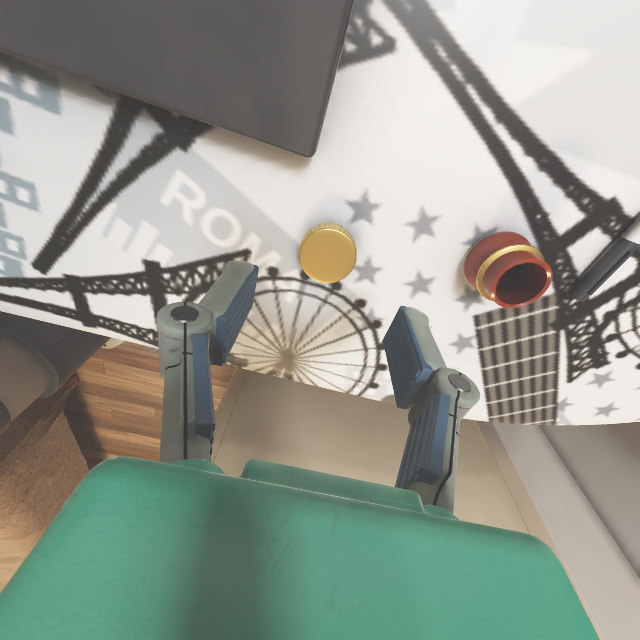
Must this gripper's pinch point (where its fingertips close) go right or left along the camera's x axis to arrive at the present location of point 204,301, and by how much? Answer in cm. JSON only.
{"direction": "left", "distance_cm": 4.0}

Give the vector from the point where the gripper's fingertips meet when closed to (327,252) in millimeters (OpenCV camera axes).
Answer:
(3, -40, 51)

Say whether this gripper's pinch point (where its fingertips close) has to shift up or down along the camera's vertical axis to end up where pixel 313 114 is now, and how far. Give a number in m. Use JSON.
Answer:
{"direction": "up", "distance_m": 0.086}

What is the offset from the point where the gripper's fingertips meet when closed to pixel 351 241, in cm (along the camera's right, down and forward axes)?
(1.7, -4.6, 4.7)

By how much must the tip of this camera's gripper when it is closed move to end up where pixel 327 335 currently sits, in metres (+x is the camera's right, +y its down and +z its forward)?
(0.004, 0.014, 0.103)

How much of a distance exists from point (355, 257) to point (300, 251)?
34 mm

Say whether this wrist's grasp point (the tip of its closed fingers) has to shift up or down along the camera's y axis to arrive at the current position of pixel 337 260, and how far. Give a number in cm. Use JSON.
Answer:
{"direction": "up", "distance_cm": 3.6}

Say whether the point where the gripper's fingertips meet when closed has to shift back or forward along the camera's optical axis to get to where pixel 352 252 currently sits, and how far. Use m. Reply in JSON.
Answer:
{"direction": "forward", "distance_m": 0.050}

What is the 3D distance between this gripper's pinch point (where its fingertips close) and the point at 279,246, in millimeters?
84

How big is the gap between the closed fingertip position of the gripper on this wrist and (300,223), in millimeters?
81

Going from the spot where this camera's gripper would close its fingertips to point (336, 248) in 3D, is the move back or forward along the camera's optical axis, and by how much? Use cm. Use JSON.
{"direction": "forward", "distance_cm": 5.0}

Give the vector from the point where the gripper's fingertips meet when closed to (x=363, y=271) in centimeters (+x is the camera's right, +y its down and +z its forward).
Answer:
(2.8, -3.2, 7.0)

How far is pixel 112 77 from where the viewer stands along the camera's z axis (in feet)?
0.40

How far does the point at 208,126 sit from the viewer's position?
6.09 inches

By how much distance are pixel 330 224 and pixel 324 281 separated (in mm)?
36

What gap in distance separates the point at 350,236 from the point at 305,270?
35 millimetres

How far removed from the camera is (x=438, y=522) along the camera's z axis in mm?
44

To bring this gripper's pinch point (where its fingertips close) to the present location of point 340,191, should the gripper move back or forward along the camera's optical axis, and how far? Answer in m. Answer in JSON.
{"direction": "forward", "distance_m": 0.042}

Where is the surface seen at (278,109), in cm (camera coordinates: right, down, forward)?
(-1.8, -9.0, 12.3)

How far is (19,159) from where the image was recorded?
169 millimetres
